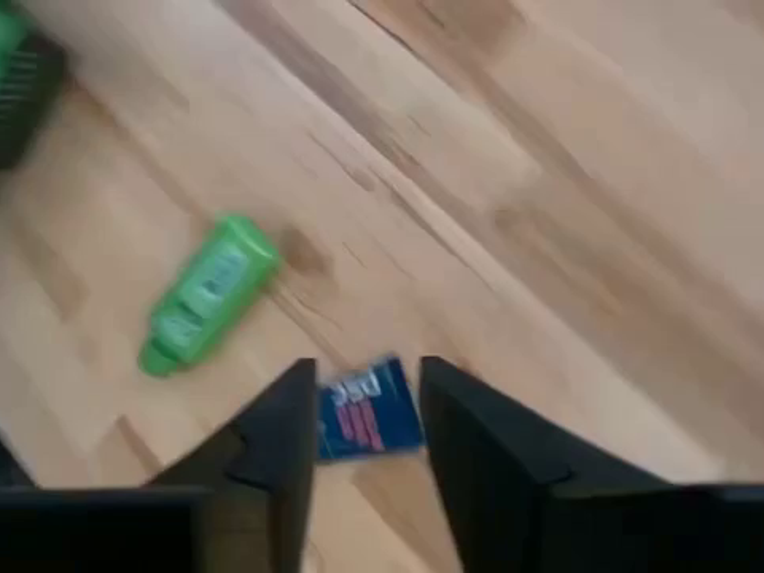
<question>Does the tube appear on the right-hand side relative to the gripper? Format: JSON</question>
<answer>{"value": false}</answer>
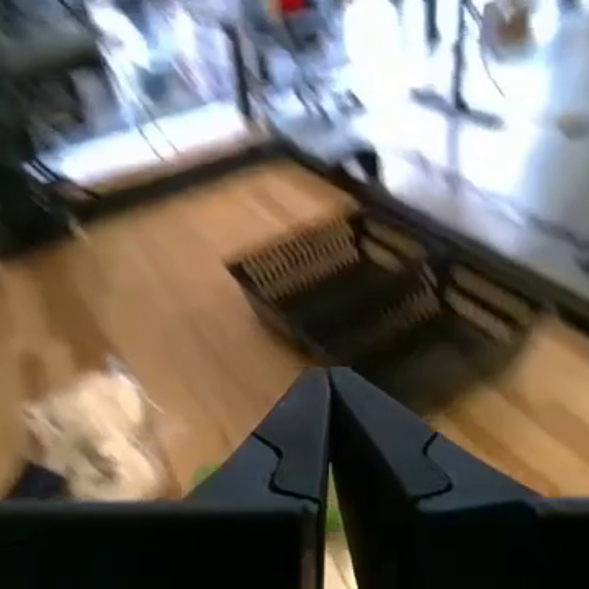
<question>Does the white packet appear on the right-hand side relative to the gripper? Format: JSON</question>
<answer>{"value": false}</answer>
